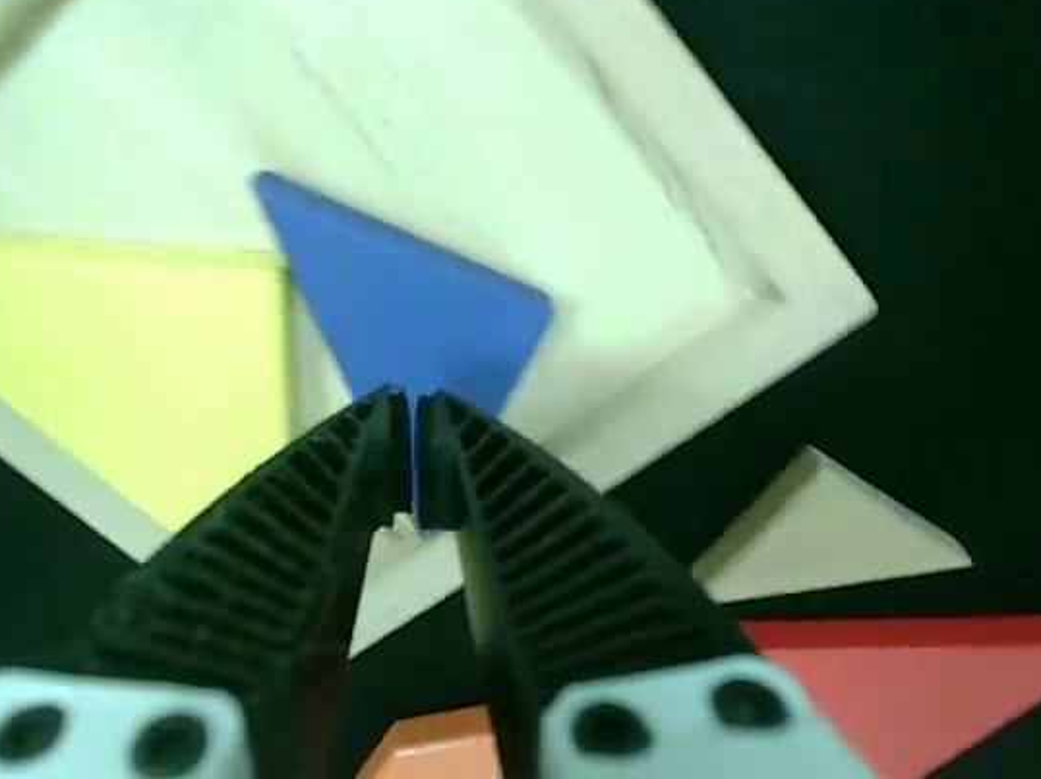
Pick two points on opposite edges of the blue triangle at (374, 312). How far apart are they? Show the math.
Actual size ~ 2.5 cm
Opposite edges: (346, 379), (409, 234)
Apparent size = sqrt((409 - 346)**2 + (379 - 234)**2) = 158 px
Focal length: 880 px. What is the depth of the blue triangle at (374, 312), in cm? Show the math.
Depth = focal length * actual size / apparent size = 880 * 2.5 / 158 = 13.9 cm
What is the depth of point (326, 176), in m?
0.130
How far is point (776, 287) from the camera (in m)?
0.134
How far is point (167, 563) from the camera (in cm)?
9.3
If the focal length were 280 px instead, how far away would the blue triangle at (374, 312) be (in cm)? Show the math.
Depth = focal length * actual size / apparent size = 280 * 2.5 / 158 = 4.4 cm
